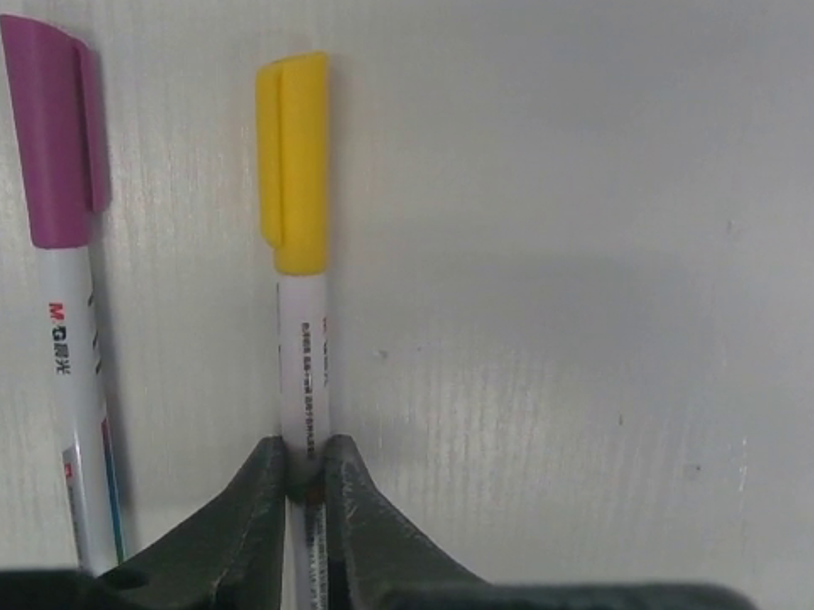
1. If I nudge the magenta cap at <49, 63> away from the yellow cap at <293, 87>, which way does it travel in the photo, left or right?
left
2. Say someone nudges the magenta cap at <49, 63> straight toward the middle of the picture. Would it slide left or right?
right
